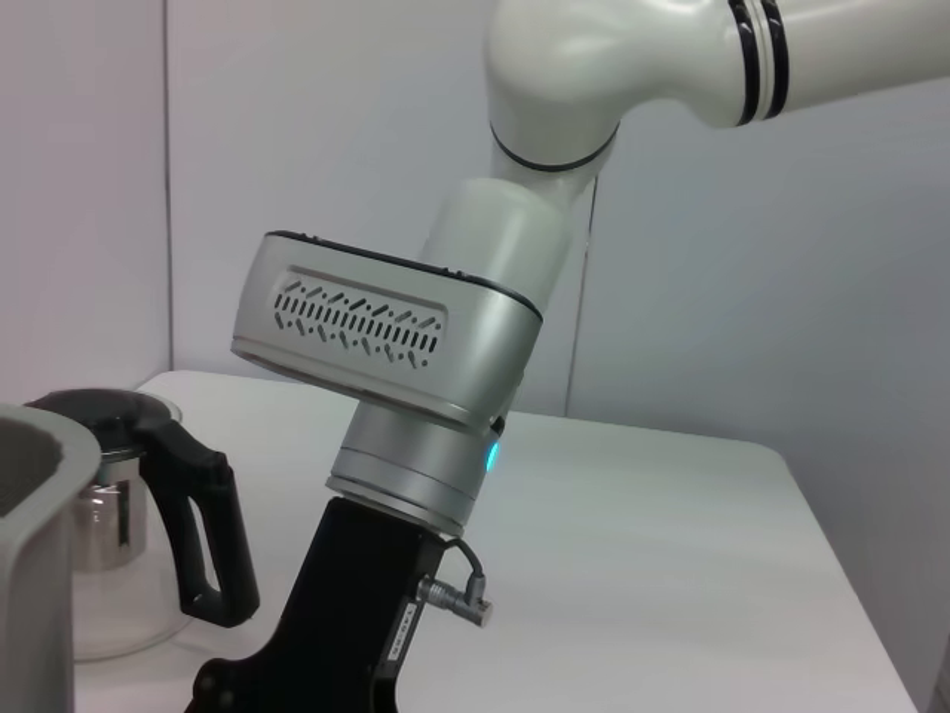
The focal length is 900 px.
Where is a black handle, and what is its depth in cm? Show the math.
Location: (183, 471)
Opposite edges: (170, 420), (233, 626)
Span in the image = √((233 - 170)² + (626 - 420)²) = 215 px
Actual span ≈ 11.0 cm
Distance = focal length · actual span / span in the image = 900 · 11.0 / 215 = 46.0 cm
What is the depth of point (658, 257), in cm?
81.3
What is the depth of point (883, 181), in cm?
77.7
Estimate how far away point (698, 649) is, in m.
0.525
